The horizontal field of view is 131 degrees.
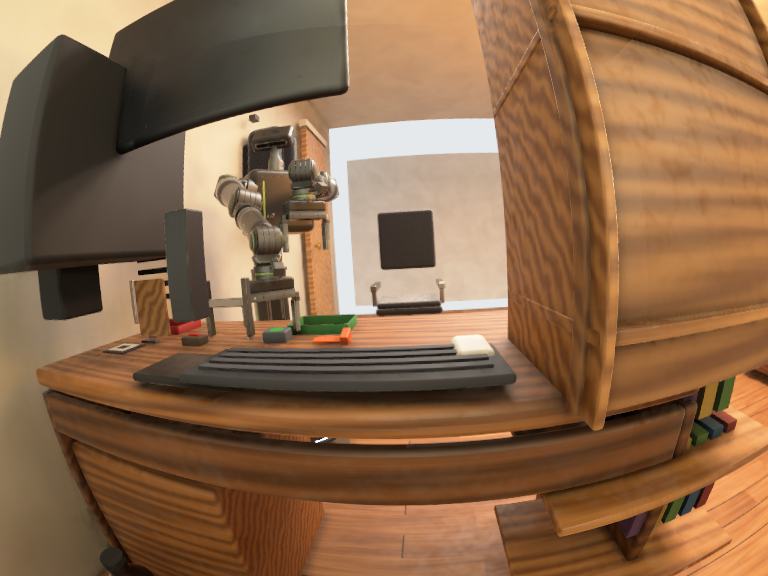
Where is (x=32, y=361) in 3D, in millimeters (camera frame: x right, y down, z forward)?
(-990, 207, 554)

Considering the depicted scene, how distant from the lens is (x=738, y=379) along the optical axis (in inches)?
53.89

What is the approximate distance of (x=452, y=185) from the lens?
5745 mm

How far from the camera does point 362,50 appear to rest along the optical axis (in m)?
2.33

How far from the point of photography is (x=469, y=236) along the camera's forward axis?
19.096 ft

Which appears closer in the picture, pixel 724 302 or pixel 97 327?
pixel 724 302

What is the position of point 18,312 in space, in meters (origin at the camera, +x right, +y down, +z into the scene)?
(-1.001, 0.067, 0.522)

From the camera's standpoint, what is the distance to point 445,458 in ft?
1.28

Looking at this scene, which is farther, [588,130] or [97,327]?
[97,327]

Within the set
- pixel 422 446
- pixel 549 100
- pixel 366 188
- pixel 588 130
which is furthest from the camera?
pixel 366 188

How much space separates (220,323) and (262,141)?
78.0 centimetres

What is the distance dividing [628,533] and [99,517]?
1.28 meters

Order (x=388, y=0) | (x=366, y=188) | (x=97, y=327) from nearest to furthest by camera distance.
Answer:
(x=97, y=327) → (x=388, y=0) → (x=366, y=188)

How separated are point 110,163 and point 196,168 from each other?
1.11 meters

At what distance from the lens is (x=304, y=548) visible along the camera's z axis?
0.82 metres

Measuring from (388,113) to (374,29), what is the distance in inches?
69.76

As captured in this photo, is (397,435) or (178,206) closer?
(397,435)

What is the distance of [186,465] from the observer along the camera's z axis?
0.44 metres

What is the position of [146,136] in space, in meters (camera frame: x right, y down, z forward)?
(-0.437, -0.279, 0.466)

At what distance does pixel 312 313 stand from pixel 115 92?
2.71 meters

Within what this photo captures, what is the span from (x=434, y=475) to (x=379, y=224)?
256.3 cm

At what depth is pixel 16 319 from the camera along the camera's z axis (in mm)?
513

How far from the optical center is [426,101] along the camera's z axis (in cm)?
345.9
